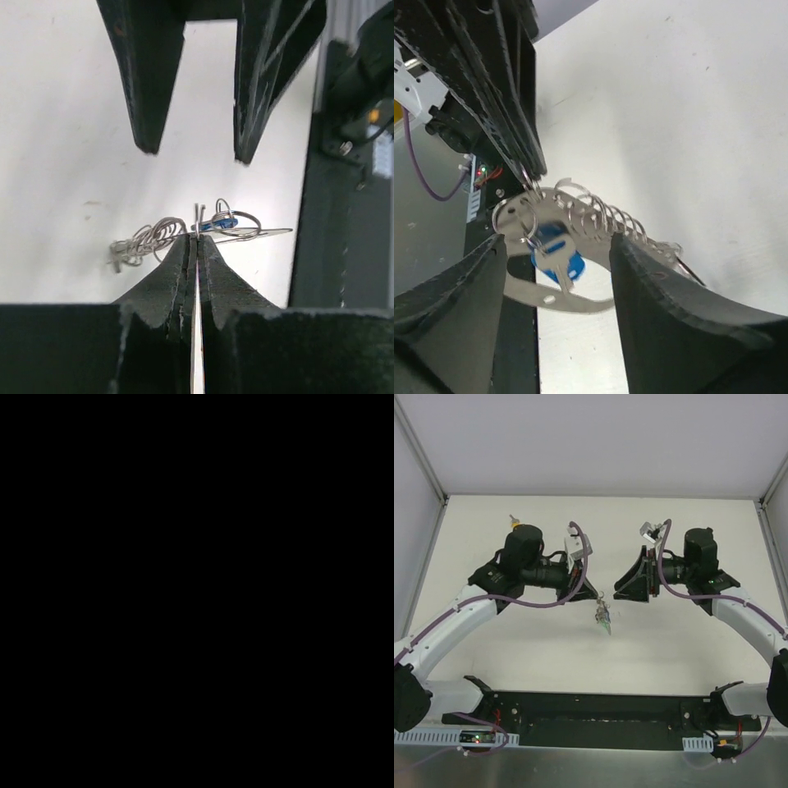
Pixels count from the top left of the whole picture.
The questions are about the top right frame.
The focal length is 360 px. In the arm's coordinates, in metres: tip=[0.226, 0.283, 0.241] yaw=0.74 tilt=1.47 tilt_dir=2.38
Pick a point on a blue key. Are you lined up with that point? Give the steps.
Blue key: at (557, 253)
Spot straight below the gripper: (704, 336)
Offset right in the image ~ -0.022 m
Offset up in the image ~ 0.012 m
Image right, in the arm's axes = (cos(yaw), sin(yaw)) = (cos(0.74), sin(0.74)) = (0.738, 0.674)
Image up, in the arm's axes = (-sin(yaw), cos(yaw)) = (-0.674, 0.738)
Move = offset right * image right + offset up * image up = -0.022 * (0.738, 0.674) + 0.012 * (-0.674, 0.738) = (-0.024, -0.006) m
Goal = tip + move = (0.226, 0.283) + (-0.024, -0.006) = (0.202, 0.277) m
Distance to move = sqrt((-0.024)**2 + (-0.006)**2) = 0.025 m
Lined up (within 0.02 m)? 0.025 >= 0.02, so no
